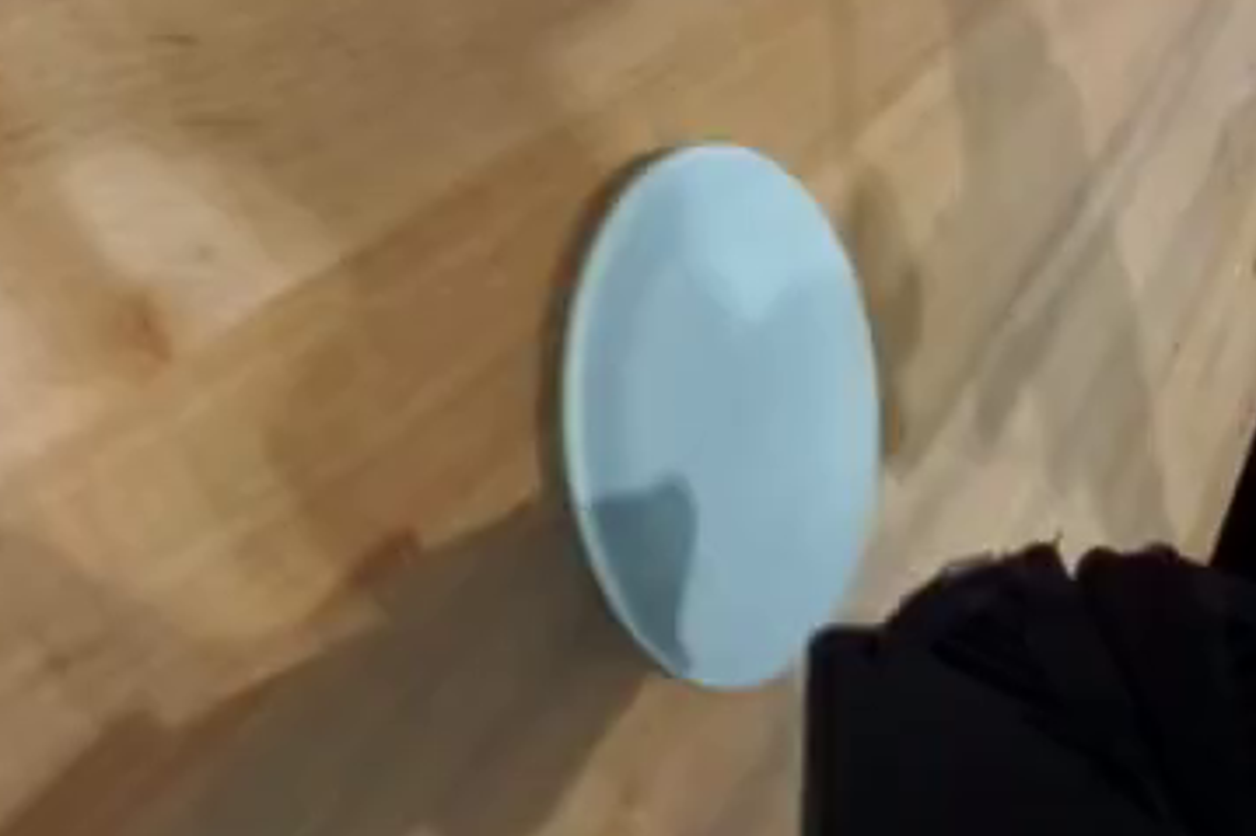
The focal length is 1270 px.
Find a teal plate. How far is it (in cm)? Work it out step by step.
Location: (722, 393)
Edges: (722, 148), (722, 687)
Apparent span = 687 - 148 = 539 px
True span ≈ 11.2 cm
Depth = focal length × true span / apparent span = 1270 × 11.2 / 539 = 26.4 cm
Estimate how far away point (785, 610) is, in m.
0.288
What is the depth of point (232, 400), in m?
0.178
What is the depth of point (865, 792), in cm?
13.9
